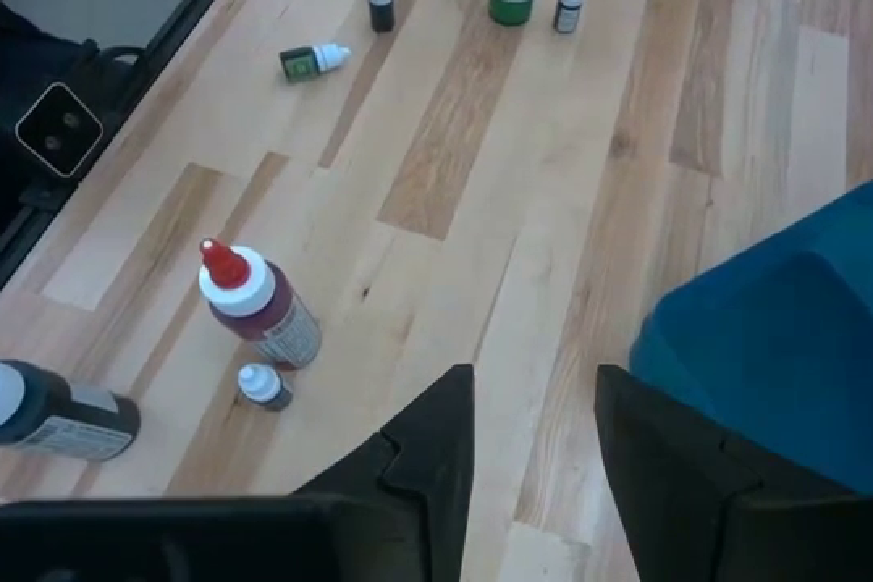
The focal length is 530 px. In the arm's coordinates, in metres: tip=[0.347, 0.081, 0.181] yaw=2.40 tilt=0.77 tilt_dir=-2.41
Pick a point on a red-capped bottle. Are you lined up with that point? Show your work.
Red-capped bottle: at (259, 307)
Spot straight below the gripper: (468, 469)
Gap right in the picture ≈ -0.097 m
Gap up in the picture ≈ 0.057 m
Picture right, in the arm's axes = (cos(yaw), sin(yaw)) = (cos(2.40), sin(2.40)) = (-0.737, 0.675)
Picture up, in the arm's axes = (-sin(yaw), cos(yaw)) = (-0.675, -0.737)
Move = gap right × picture right + gap up × picture up = -0.097 × (-0.737, 0.675) + 0.057 × (-0.675, -0.737) = (0.033, -0.107) m
New position = tip + move = (0.347, 0.081) + (0.033, -0.107) = (0.380, -0.026) m
Length of the move = √(0.033² + (-0.107)²) = 0.112 m
Lined up (within 0.02 m)? 0.112 ≥ 0.02, so no
